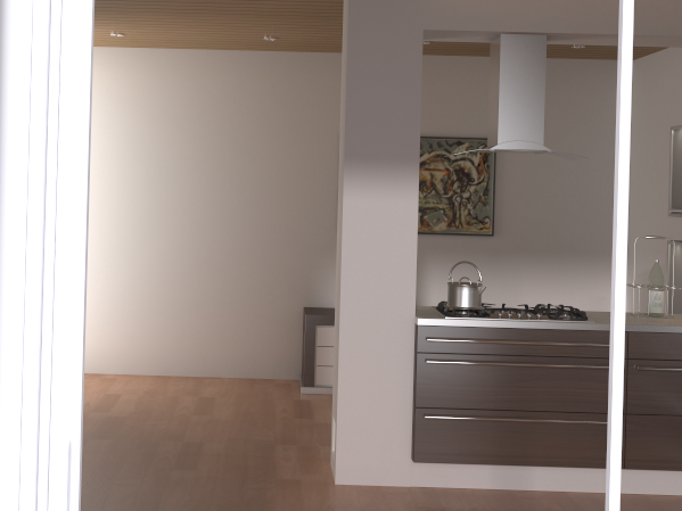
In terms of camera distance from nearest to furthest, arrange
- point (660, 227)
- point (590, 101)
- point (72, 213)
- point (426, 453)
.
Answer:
point (72, 213)
point (426, 453)
point (660, 227)
point (590, 101)

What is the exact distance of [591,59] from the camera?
839 cm

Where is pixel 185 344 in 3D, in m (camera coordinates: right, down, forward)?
(-1.29, 0.73, 8.31)

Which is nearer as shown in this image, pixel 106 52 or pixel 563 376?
pixel 563 376

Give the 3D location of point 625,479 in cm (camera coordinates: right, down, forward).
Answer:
(149, 118, 558)

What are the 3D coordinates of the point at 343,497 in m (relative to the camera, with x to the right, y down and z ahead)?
(0.01, 1.23, 5.24)

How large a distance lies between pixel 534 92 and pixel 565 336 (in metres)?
1.30

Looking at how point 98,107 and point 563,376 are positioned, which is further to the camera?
point 98,107

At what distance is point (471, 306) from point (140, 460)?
206 cm

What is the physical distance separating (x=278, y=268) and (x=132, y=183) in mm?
1388

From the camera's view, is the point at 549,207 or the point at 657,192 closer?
the point at 657,192

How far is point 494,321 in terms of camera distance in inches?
213

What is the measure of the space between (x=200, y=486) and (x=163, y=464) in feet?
1.49

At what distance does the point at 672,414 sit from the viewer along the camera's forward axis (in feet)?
18.0

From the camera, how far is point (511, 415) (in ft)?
17.8

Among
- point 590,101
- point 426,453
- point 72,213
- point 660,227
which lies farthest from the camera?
point 590,101

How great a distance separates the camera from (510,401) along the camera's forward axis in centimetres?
543

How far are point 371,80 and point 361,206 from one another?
67cm

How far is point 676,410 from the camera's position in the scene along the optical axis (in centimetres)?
549

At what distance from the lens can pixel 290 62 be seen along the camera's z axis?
822cm

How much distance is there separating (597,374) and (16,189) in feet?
13.6

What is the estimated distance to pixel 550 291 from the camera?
8.49m

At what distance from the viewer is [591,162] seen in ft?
27.7
